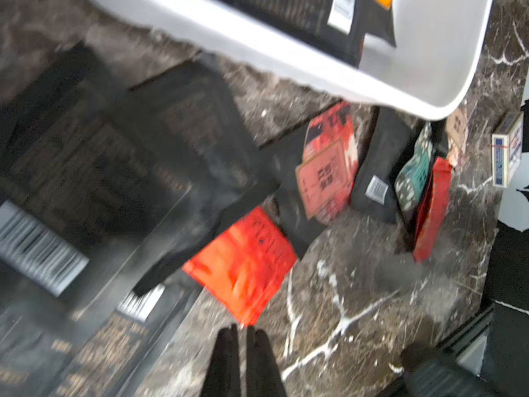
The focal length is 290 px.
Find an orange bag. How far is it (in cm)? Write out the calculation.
Pixel: (245, 262)
Opposite edges: (216, 297), (286, 239)
Apparent size = √((286 - 216)² + (297 - 239)²) = 91 px
Real size ≈ 5.4 cm
Depth = focal length · real size / apparent size = 290 · 5.4 / 91 = 17.2 cm
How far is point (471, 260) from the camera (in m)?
0.449
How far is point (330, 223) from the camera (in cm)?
22.3
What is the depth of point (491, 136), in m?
0.408
